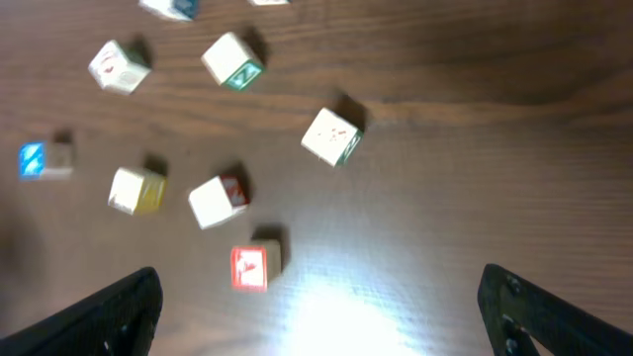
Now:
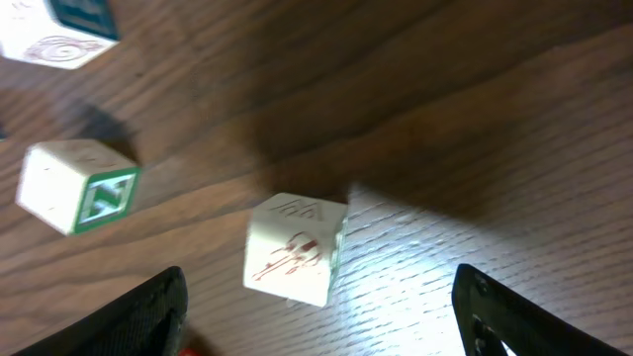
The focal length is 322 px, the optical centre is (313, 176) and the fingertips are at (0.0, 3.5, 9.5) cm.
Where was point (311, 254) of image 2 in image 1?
[341, 136]
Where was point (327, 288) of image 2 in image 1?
[341, 153]
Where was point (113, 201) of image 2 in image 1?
[244, 78]
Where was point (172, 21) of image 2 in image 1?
[321, 7]
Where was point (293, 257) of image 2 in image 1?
[332, 134]
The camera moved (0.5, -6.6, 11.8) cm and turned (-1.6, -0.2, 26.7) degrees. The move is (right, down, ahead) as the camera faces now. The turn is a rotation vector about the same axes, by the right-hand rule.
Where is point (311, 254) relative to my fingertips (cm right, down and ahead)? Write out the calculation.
Same point in image 1: (341, 136)
Lens distortion: small
Without the rotation = (341, 136) rotated by (1.6, 0.2, -26.7) degrees = (319, 119)
Parallax in y = 119 − 254 = -135 px
Pixels from centre = 119 − 176 = -57 px
Depth = (focal length × move down − pixels from centre × move ahead) / parallax = (322 × (-6.6) − (-57) × 11.8) / (-135) = (-2125.2 − (-672.6)) / (-135) = -1452.6 / (-135) = 10.8 cm
Right of the camera = (x − centre x) × depth / focal length = (311 − 313) × 10.8 / 322 = -0.1 cm
Down from the camera = (y − centre y) × depth / focal length = (254 − 176) × 10.8 / 322 = 2.6 cm
Offset = (right, down, depth) − fingertips = (-0.1, 2.6, 10.8) − (0.0, 3.5, 9.5) = (-0.1, -0.9, 1.3) cm
Between the fingers? no
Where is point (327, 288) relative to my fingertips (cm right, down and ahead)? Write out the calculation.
Same point in image 1: (341, 153)
Lens distortion: small
Without the rotation = (341, 153) rotated by (1.6, 0.2, -26.7) degrees = (327, 134)
Parallax in y = 134 − 288 = -154 px
Pixels from centre = 134 − 176 = -42 px
Depth = (focal length × move down − pixels from centre × move ahead) / parallax = (322 × (-6.6) − (-42) × 11.8) / (-154) = (-2125.2 − (-495.6)) / (-154) = -1629.6 / (-154) = 10.6 cm
Right of the camera = (x − centre x) × depth / focal length = (327 − 313) × 10.6 / 322 = 0.5 cm
Down from the camera = (y − centre y) × depth / focal length = (288 − 176) × 10.6 / 322 = 3.7 cm
Offset = (right, down, depth) − fingertips = (0.5, 3.7, 10.6) − (0.0, 3.5, 9.5) = (0.5, 0.2, 1.1) cm
Between the fingers? maybe
